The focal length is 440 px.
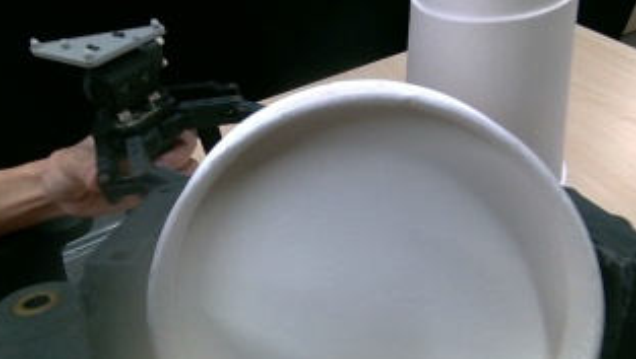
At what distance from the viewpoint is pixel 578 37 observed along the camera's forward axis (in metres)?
0.551

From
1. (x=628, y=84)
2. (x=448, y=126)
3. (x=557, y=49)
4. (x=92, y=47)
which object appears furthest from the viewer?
(x=628, y=84)

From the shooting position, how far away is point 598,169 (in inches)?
15.25

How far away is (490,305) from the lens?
2.92 inches

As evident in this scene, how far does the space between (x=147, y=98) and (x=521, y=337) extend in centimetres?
30.6

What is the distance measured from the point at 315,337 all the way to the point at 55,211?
0.427 meters

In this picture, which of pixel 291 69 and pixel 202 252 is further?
pixel 291 69

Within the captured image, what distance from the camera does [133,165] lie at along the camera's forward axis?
0.280 meters

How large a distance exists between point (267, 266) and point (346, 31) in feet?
3.519

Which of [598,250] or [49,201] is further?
[49,201]

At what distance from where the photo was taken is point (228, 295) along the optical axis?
0.240ft

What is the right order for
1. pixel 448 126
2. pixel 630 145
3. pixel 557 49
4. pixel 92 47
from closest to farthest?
pixel 448 126 → pixel 557 49 → pixel 92 47 → pixel 630 145

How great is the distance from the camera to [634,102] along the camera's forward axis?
1.454ft

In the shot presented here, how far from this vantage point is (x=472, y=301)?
7.4 cm

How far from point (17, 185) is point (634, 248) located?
46.5 centimetres

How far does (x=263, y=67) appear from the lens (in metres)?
1.072

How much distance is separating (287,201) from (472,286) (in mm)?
34

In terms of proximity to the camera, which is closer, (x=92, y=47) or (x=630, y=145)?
(x=92, y=47)

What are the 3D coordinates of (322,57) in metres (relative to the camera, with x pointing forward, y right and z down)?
(1.098, 0.010, -0.304)

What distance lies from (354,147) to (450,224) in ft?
0.067

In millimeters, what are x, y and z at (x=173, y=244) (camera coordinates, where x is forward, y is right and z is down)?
(69, -23, 10)

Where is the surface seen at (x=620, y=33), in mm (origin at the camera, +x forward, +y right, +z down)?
(1258, 872, -422)

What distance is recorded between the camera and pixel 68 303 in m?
0.062
